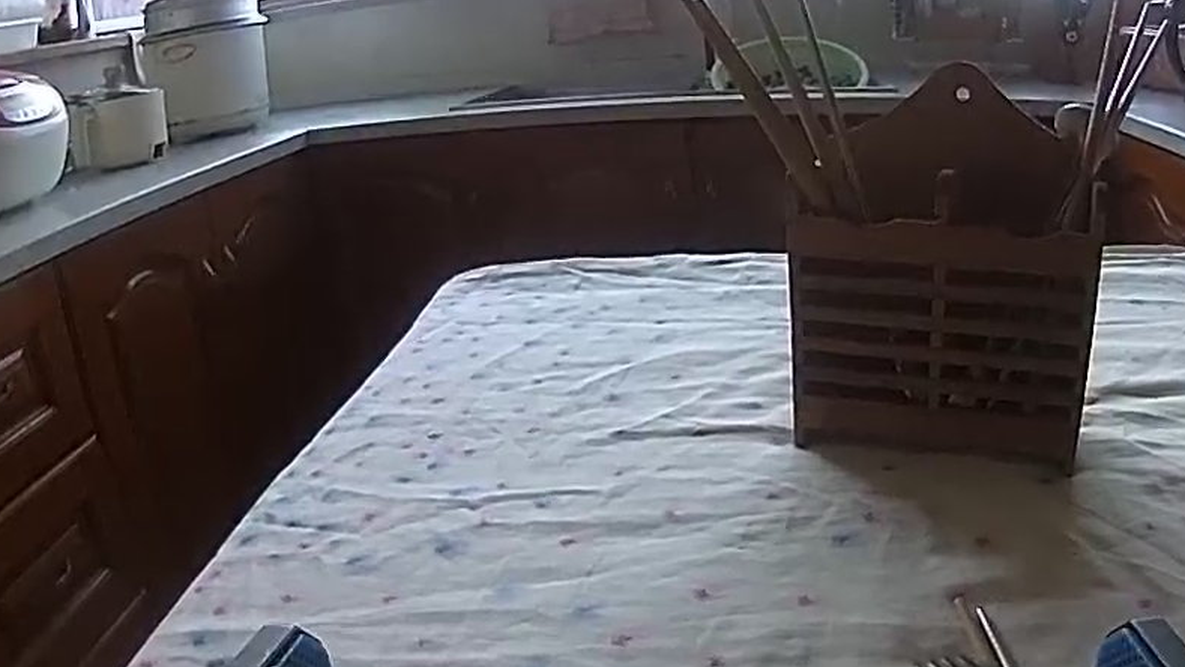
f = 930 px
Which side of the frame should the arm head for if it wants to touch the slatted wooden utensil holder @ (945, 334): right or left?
right
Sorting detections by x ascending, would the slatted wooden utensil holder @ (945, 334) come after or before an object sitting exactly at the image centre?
after
